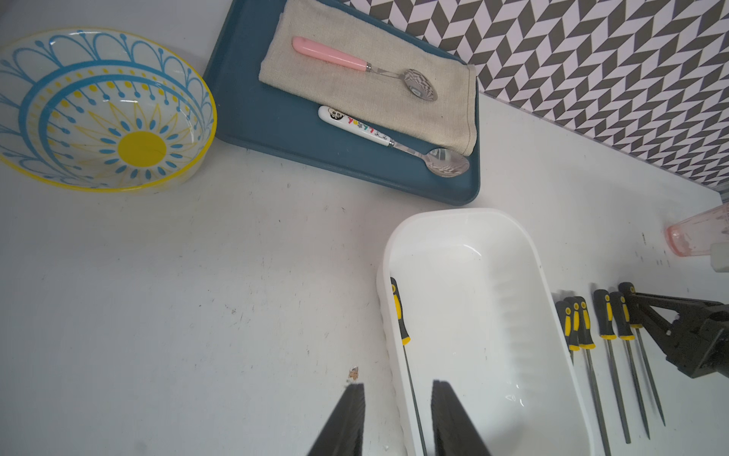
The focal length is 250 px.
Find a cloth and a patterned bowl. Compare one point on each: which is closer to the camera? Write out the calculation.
Cloth: pixel (376, 98), depth: about 32.2 cm
Patterned bowl: pixel (110, 116), depth: about 22.6 cm
Comparison: 22.6 < 32.2
Answer: patterned bowl
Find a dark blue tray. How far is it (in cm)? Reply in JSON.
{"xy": [272, 122], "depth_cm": 28.2}
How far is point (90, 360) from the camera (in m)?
0.189
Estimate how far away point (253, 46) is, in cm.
30.1
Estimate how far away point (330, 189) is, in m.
0.287
